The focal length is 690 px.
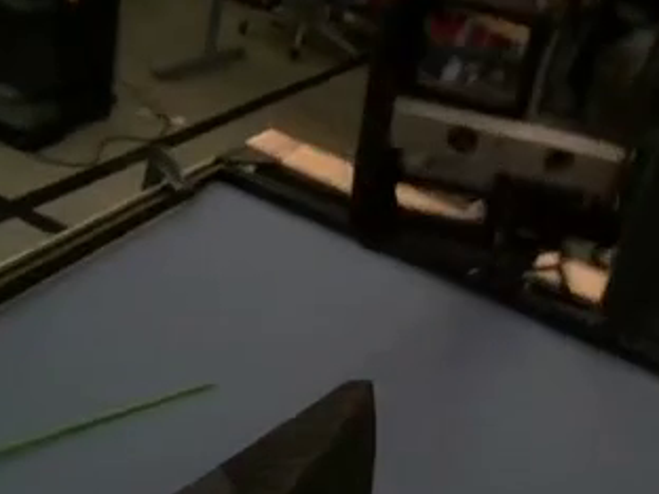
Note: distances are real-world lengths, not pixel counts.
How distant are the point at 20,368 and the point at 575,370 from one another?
1.699 ft

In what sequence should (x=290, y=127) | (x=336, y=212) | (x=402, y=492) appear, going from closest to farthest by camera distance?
(x=402, y=492) < (x=336, y=212) < (x=290, y=127)

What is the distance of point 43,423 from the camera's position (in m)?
0.525

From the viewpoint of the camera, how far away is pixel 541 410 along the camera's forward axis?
64.1cm

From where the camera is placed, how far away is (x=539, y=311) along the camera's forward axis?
77.5cm

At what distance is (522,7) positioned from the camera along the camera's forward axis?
13.5cm

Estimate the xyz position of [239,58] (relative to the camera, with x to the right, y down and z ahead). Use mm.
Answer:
(-448, -996, 3873)

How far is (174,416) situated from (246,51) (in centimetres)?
361.6

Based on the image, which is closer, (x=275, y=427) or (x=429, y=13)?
(x=429, y=13)

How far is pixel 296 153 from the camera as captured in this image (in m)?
0.974

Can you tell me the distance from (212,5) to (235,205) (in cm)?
304.5

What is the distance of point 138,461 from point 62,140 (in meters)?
2.401

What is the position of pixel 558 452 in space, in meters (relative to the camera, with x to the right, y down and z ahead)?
(0.209, 0.190, 0.593)

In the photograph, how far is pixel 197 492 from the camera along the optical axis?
7.1 cm

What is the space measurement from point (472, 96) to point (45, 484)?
44.3cm

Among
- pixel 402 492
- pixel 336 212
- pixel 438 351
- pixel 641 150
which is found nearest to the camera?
pixel 641 150

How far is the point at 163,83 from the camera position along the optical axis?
10.916 ft

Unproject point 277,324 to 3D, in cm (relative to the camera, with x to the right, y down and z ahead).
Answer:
(-4.6, 7.4, 67.3)

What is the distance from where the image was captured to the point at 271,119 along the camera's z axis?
3.285 metres

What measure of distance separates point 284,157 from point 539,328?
41.5 centimetres

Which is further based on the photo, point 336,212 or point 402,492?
point 336,212

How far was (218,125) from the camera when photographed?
10.208 feet
